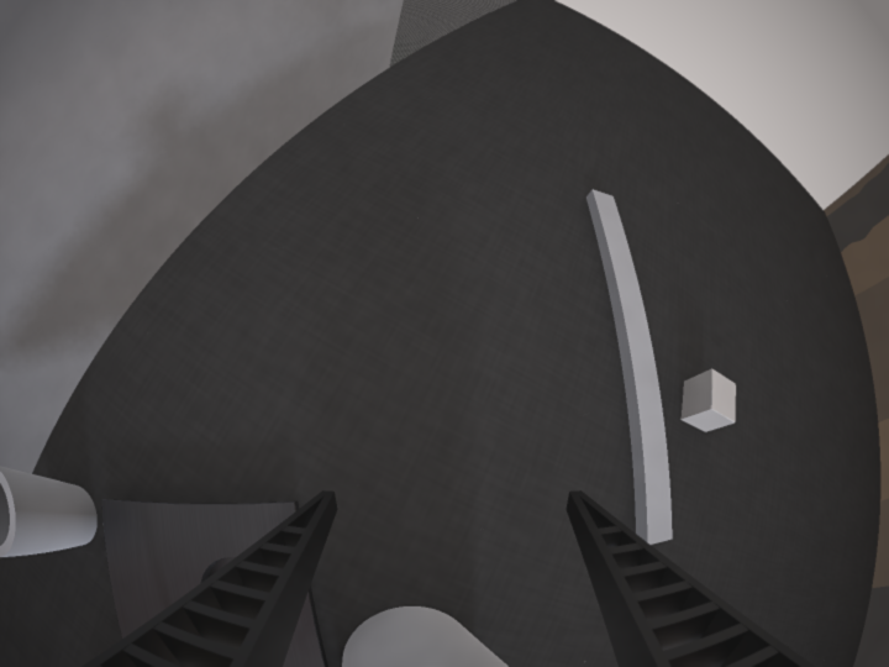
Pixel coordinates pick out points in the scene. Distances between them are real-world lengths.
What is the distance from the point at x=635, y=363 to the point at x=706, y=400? around 6.5 centimeters
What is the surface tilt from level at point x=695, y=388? around 90°
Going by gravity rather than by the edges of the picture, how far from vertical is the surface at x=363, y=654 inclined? around 1°
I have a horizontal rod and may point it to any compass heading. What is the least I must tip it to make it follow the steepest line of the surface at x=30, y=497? around 89°
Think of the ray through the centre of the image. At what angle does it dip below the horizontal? around 62°
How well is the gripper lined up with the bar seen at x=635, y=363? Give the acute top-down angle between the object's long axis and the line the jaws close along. around 89°
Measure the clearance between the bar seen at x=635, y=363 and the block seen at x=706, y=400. around 3.2 centimeters
